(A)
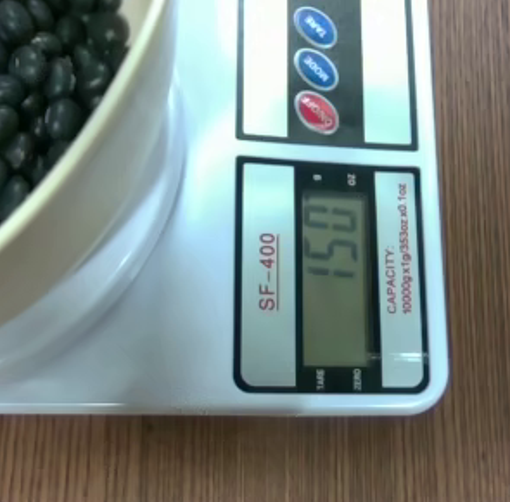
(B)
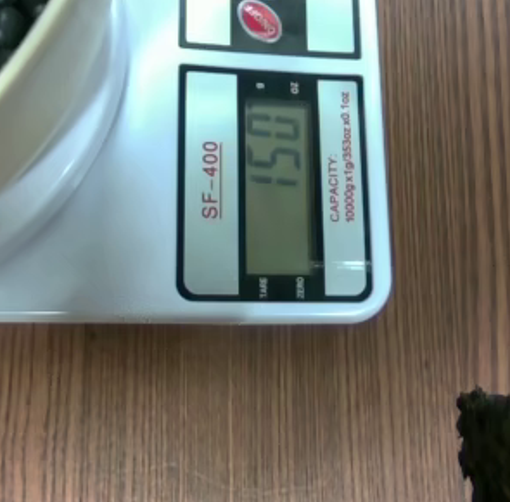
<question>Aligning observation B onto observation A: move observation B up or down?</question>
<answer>Down</answer>
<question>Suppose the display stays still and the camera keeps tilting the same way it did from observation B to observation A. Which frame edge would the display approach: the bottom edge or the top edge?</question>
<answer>The bottom edge</answer>
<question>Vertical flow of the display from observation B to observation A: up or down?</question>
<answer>Down</answer>
